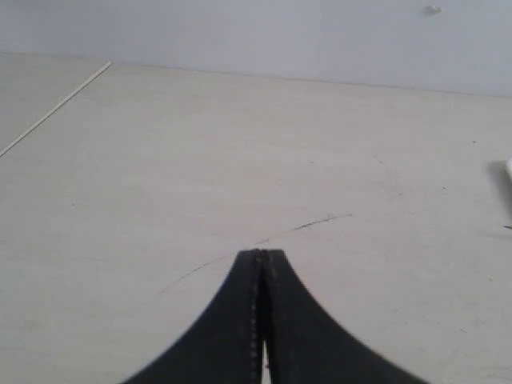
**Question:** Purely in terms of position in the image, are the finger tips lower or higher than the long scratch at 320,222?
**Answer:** lower

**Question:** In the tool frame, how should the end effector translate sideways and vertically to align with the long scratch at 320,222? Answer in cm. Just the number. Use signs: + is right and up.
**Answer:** [+6.3, -10.7]

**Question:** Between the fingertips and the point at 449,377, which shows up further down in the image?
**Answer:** the point at 449,377

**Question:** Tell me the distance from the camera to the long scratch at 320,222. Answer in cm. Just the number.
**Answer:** 38.6

